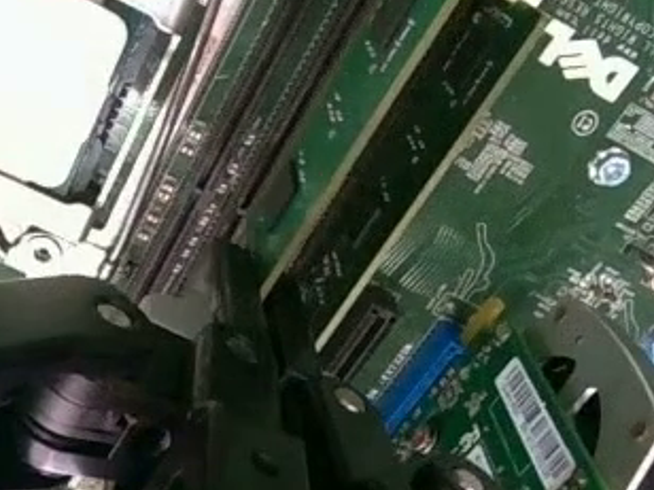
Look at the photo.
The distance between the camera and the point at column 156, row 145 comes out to 17.4 cm.
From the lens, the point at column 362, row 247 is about 16.6 cm away.
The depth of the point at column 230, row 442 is 9.6 cm.
